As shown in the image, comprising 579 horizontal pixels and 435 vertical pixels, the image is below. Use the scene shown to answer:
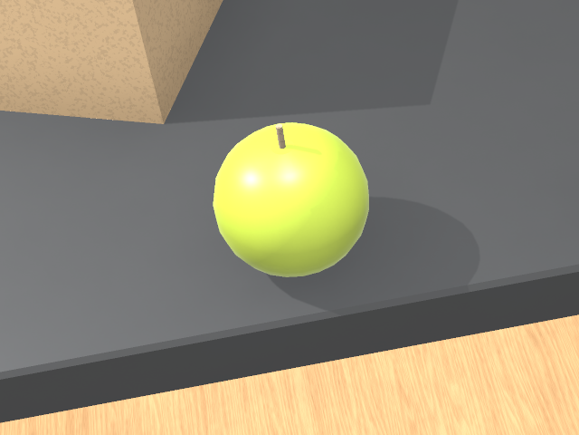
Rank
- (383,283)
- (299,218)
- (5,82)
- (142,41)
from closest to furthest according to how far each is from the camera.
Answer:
(299,218) < (383,283) < (142,41) < (5,82)

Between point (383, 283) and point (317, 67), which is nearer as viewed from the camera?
point (383, 283)

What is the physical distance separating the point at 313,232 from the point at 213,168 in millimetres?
99

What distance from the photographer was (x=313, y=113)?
22.10 inches

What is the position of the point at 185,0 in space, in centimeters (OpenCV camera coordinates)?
(-4.8, -10.1, 58.1)

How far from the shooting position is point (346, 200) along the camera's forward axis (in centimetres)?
46.3

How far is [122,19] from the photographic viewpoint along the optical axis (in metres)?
0.530

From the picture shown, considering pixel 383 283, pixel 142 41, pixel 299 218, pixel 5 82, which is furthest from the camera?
pixel 5 82

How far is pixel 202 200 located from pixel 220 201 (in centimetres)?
6.1

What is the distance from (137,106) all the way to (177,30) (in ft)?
0.134

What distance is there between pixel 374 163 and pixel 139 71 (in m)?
0.111

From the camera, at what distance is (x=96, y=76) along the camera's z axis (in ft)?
1.831

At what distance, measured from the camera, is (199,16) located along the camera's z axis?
60.0 centimetres

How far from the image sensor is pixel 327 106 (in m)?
0.564

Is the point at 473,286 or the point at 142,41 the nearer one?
the point at 473,286

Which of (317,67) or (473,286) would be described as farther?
(317,67)

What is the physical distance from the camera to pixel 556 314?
497 mm

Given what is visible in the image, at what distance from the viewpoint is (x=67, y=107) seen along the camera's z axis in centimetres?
57.7

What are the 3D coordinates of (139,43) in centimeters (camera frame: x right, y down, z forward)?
(-6.4, -7.4, 53.7)

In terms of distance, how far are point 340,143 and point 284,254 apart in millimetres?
48

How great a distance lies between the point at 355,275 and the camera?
490mm

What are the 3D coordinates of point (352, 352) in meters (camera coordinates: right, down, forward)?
(0.025, 0.053, 0.495)

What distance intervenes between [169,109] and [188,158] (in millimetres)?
35
